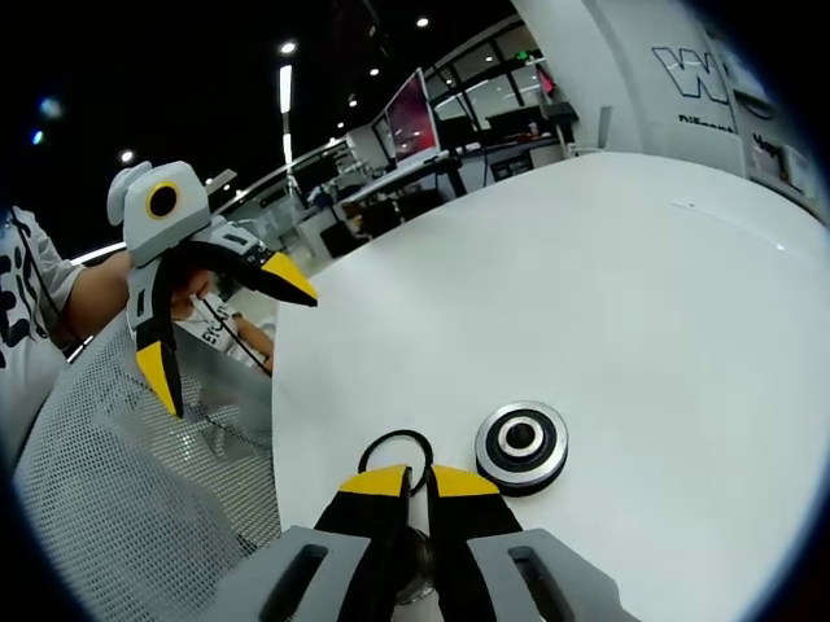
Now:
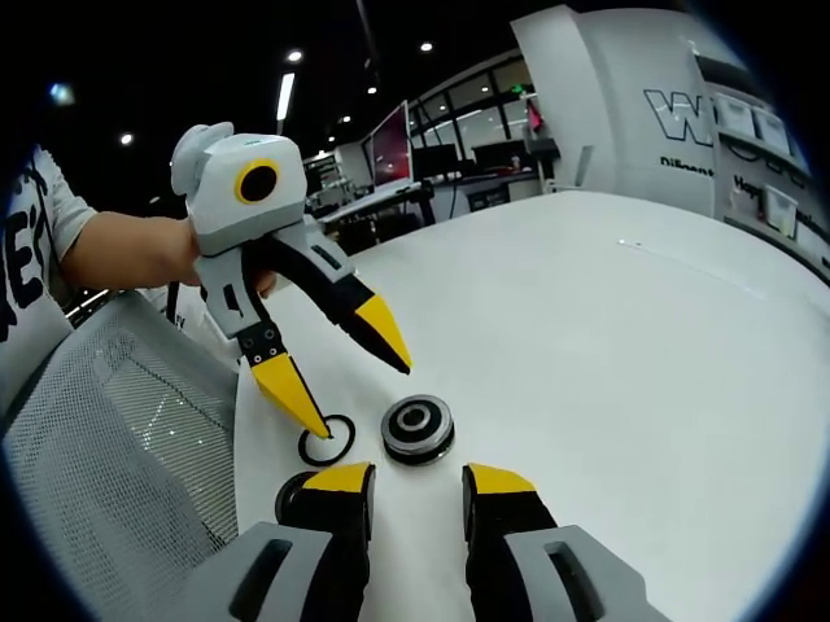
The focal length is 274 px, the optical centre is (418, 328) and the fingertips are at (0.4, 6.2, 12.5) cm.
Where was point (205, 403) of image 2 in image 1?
[235, 416]
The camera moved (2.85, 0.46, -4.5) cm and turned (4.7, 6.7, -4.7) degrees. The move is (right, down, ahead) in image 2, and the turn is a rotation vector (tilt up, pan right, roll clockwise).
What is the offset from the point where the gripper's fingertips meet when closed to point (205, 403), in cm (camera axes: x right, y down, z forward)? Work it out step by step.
Match in image 1: (235, 416)
Lens distortion: too large to triangulate
Depth by eye ~ 20.6 cm
Right of the camera ~ -21.3 cm
Down from the camera ~ 7.6 cm
From the fingertips = (right, down, depth) - fingertips = (-21.3, 7.6, 20.6) - (0.4, 6.2, 12.5) = (-21.7, 1.4, 8.1) cm
Between the fingers? no
